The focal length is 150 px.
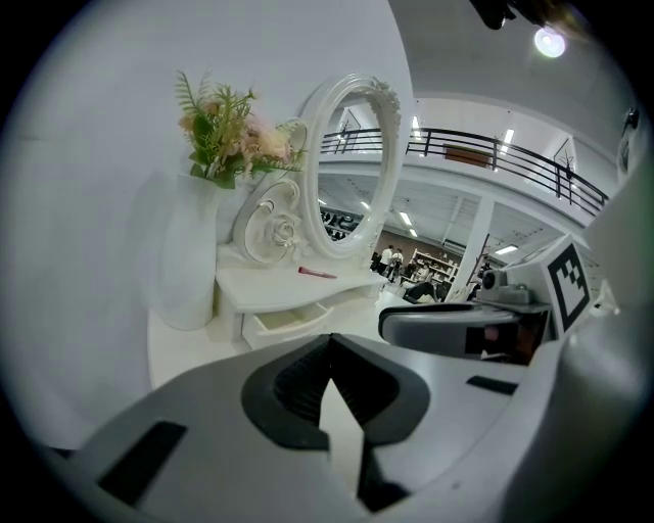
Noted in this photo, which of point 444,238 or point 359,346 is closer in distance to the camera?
point 359,346

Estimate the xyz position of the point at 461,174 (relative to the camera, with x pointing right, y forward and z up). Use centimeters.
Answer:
(226.2, 190.3, 149.0)

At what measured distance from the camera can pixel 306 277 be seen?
389 mm

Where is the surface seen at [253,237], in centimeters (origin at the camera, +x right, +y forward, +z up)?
(-14.7, 28.8, 4.9)

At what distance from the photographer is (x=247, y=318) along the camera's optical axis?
0.672 feet

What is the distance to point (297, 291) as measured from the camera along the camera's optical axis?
0.954 ft

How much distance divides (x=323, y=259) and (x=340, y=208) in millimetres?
3569

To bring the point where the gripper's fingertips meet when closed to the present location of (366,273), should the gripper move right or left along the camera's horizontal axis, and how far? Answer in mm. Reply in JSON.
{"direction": "right", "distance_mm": 181}

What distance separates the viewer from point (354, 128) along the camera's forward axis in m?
3.160

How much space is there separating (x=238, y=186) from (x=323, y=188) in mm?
4006

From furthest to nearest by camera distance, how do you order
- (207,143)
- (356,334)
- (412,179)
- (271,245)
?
(412,179)
(356,334)
(271,245)
(207,143)

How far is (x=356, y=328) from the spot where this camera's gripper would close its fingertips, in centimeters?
32.4

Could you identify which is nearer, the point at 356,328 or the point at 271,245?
the point at 271,245

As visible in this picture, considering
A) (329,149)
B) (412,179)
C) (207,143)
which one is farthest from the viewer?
(329,149)

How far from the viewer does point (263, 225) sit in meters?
0.296

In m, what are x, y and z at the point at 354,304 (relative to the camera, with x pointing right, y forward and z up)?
(0.099, 0.558, -0.161)

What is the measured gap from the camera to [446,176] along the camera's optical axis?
2.076 meters

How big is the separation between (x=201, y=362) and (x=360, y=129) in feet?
15.177

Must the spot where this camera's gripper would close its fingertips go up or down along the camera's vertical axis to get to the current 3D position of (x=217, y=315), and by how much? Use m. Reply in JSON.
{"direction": "down", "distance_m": 0.050}

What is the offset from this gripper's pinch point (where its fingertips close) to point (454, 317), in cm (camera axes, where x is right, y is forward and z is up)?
(7.8, -2.6, 1.6)

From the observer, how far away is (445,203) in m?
2.952

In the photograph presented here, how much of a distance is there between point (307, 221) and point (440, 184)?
9.755 ft

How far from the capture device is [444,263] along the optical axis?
3822 millimetres

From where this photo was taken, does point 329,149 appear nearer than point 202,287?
No

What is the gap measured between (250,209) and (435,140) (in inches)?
152.57

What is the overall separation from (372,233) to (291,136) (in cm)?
54.0

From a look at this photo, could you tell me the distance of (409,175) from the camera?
2.452m
